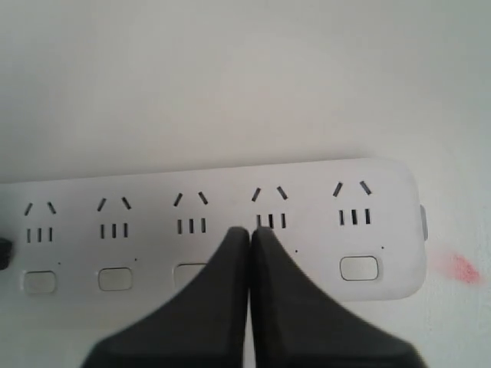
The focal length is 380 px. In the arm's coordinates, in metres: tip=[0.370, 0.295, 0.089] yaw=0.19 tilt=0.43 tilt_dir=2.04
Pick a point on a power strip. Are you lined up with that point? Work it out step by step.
Power strip: pixel (111, 241)
Where the gripper would land: (265, 236)
Gap right in the image ≈ -0.082 m
Gap up in the image ≈ -0.004 m
Image right, in the arm's axes = (cos(yaw), sin(yaw)) = (cos(0.19), sin(0.19)) = (0.982, 0.189)
Image up, in the arm's axes = (-sin(yaw), cos(yaw)) = (-0.189, 0.982)
Move = gap right × image right + gap up × image up = -0.082 × (0.982, 0.189) + (-0.004) × (-0.189, 0.982) = (-0.080, -0.019) m
New position = tip + move = (0.370, 0.295) + (-0.080, -0.019) = (0.290, 0.276) m
Length of the move = √((-0.080)² + (-0.019)²) = 0.082 m
Lined up (within 0.02 m)? 0.082 ≥ 0.02, so no
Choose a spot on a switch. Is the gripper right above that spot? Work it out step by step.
Switch: pixel (357, 268)
Where the gripper would land: (265, 236)
Gap right in the image ≈ 0.047 m
Gap up in the image ≈ -0.011 m
Image right, in the arm's axes = (cos(yaw), sin(yaw)) = (cos(0.19), sin(0.19)) = (0.982, 0.189)
Image up, in the arm's axes = (-sin(yaw), cos(yaw)) = (-0.189, 0.982)
Move = gap right × image right + gap up × image up = 0.047 × (0.982, 0.189) + (-0.011) × (-0.189, 0.982) = (0.048, -0.002) m
New position = tip + move = (0.370, 0.295) + (0.048, -0.002) = (0.418, 0.293) m
Length of the move = √(0.048² + (-0.002)²) = 0.048 m
Lined up (within 0.02 m)? 0.048 ≥ 0.02, so no
